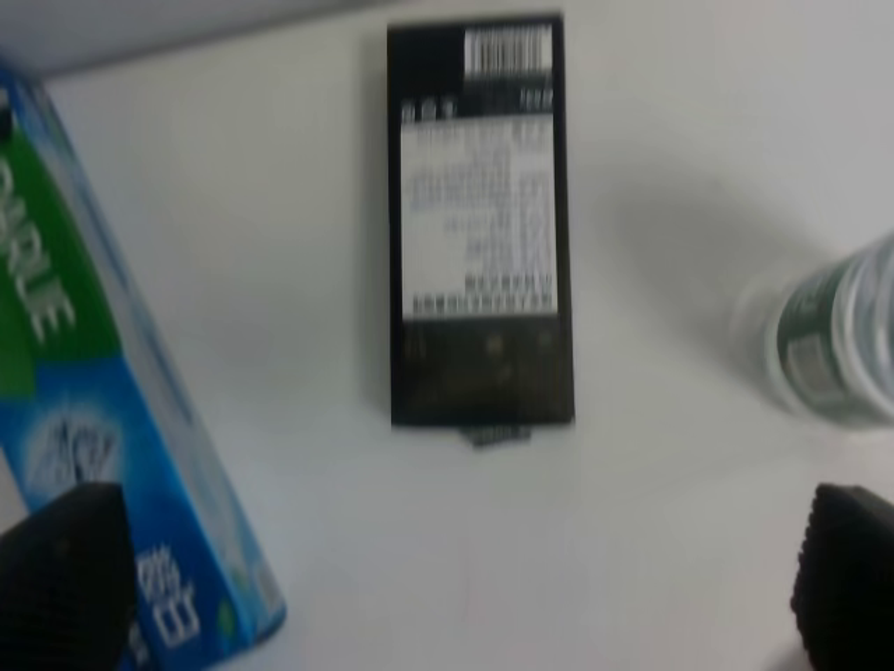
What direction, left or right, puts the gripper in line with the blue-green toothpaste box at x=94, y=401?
left
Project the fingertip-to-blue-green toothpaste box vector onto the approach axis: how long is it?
17.6 cm
